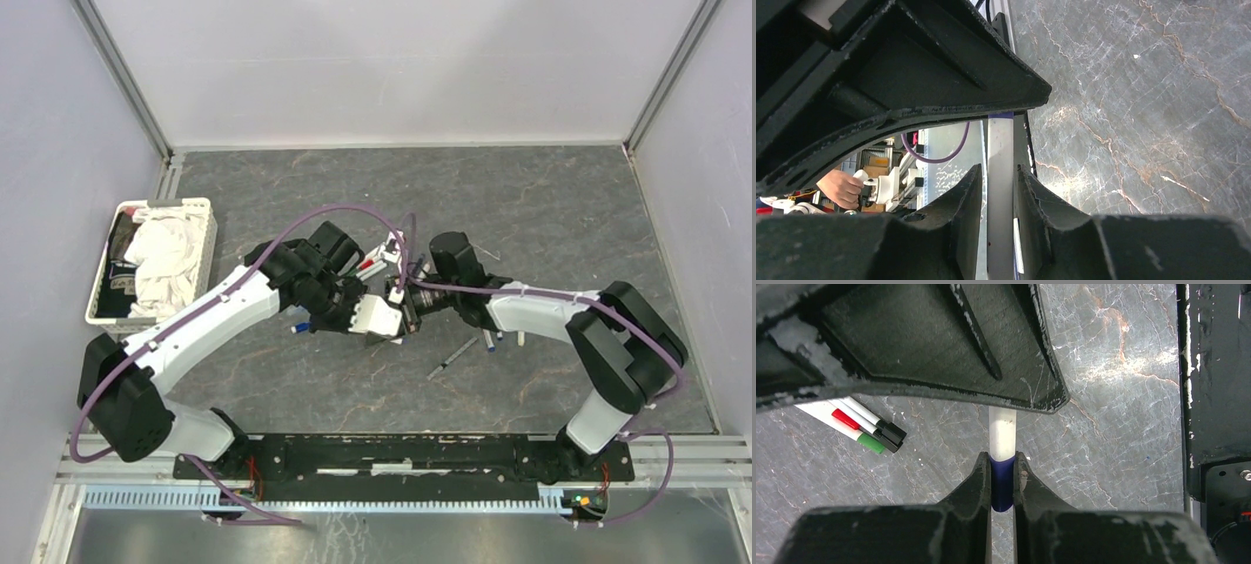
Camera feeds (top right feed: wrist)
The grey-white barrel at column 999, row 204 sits three centimetres from the gripper's fingertips.
